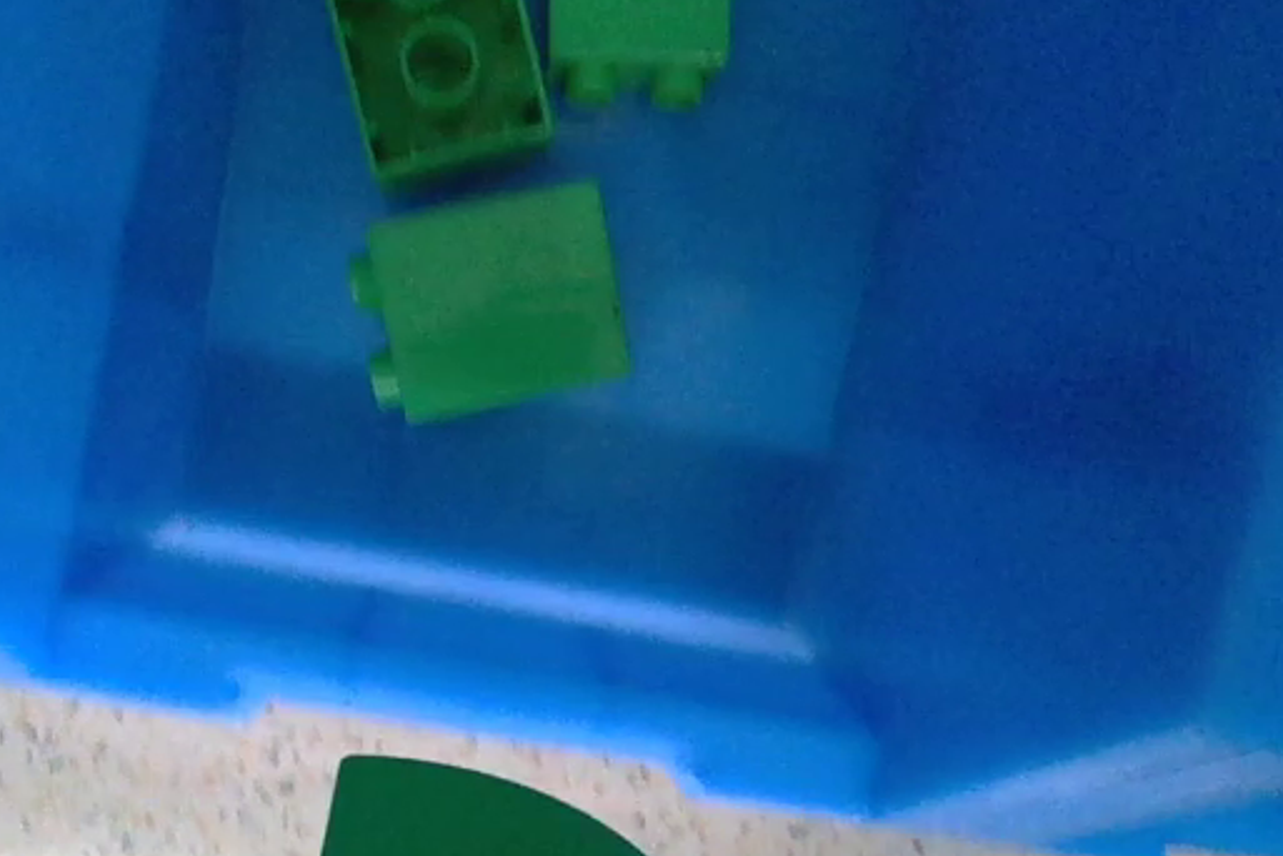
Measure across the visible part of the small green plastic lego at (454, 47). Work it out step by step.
Actual size ≈ 3.3 cm
Opposite edges: (350, 74), (529, 28)
Size in pixels = sqrt((529 - 350)^2 + (74 - 28)^2) = 185 px
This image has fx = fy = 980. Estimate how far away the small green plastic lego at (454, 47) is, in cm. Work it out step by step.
Depth = focal length * actual size / size in pixels = 980 * 3.3 / 185 = 17.5 cm
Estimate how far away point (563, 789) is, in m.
0.212
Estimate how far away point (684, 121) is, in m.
0.187
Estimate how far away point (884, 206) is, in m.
0.191
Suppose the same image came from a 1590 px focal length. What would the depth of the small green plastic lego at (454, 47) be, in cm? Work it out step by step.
Depth = focal length * actual size / size in pixels = 1590 * 3.3 / 185 = 28.4 cm
